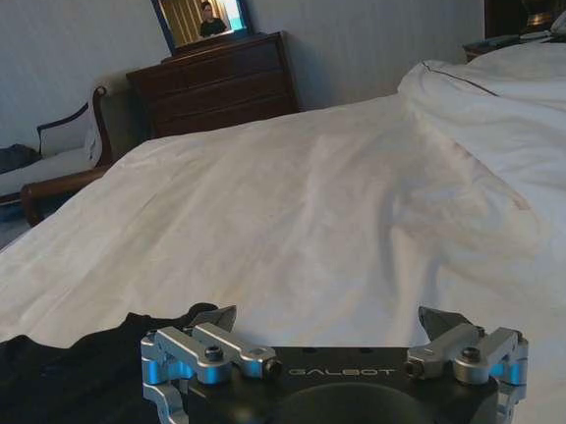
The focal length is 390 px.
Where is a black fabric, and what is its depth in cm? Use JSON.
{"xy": [73, 401], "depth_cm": 41.4}
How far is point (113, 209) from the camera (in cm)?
91.6
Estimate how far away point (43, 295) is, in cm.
63.3
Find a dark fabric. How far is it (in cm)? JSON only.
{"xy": [214, 26], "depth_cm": 301.7}
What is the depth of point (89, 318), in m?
0.541
